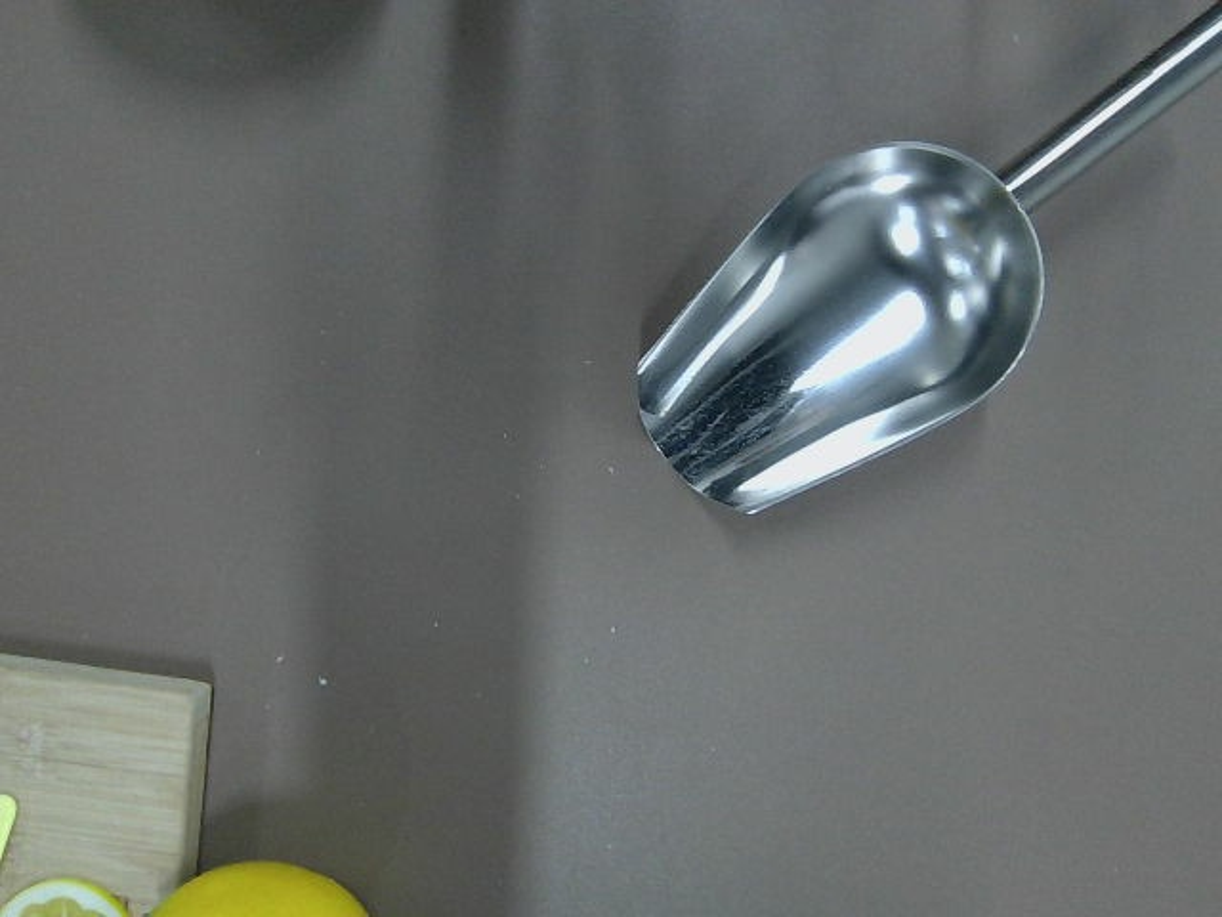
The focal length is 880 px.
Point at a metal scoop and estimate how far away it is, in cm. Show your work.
Pixel: (875, 306)
Edges: (896, 143), (1009, 368)
Apparent size = √((1009 - 896)² + (368 - 143)²) = 252 px
Real size ≈ 8.6 cm
Depth = focal length · real size / apparent size = 880 · 8.6 / 252 = 30.0 cm
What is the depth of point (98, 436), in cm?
35.6
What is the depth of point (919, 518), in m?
0.344
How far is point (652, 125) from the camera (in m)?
0.342
